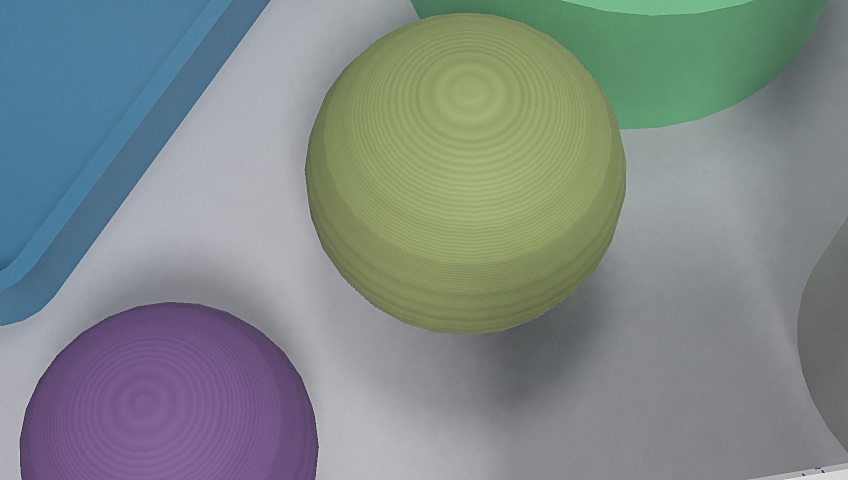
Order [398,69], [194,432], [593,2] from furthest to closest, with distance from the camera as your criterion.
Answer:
[593,2] > [398,69] > [194,432]

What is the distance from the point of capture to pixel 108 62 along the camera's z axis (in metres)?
0.322

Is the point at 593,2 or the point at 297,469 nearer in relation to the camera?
the point at 297,469

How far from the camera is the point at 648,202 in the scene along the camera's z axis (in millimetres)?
309

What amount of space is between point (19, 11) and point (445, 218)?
14.6cm

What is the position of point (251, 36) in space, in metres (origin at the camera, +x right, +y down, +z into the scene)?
(-0.043, -0.051, 0.329)

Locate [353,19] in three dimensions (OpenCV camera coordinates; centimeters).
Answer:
(-1.8, -5.6, 33.1)

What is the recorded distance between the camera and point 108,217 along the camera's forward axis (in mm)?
306

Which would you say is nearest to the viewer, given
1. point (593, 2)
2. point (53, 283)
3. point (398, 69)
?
point (398, 69)

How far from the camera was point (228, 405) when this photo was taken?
9.16 inches

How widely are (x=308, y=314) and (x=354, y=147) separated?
60mm

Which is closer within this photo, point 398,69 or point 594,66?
point 398,69

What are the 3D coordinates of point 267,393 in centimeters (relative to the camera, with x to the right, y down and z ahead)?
(-2.9, 2.8, 24.0)

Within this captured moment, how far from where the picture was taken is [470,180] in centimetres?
24.1

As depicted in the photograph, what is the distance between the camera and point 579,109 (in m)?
0.251

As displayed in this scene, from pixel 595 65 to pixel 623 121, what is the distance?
2.5cm

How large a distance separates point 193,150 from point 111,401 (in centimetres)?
9.9

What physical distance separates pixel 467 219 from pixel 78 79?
12.6cm

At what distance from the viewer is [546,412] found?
28.7cm

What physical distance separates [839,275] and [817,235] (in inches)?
1.64

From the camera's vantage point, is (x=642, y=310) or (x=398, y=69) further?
(x=642, y=310)

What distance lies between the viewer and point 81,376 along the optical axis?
235 mm

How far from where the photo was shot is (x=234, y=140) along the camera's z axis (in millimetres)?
316
